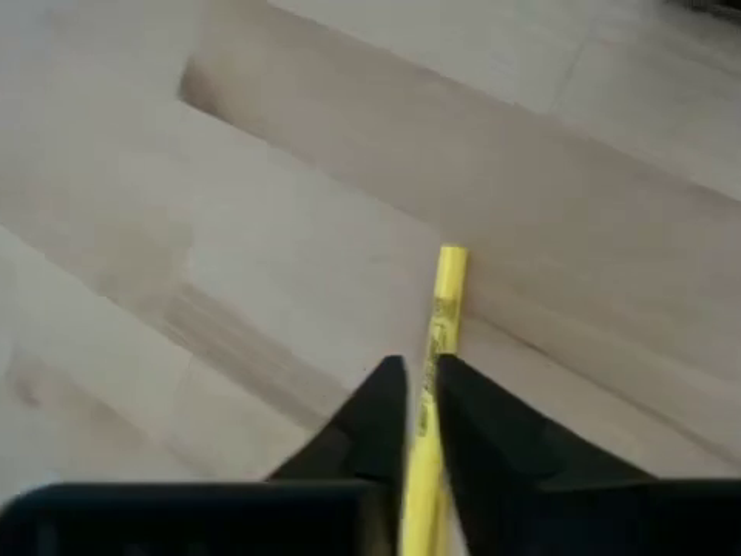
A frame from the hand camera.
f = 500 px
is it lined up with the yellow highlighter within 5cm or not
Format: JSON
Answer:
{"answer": false}
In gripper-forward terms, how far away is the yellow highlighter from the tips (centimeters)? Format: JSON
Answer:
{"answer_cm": 4.9}
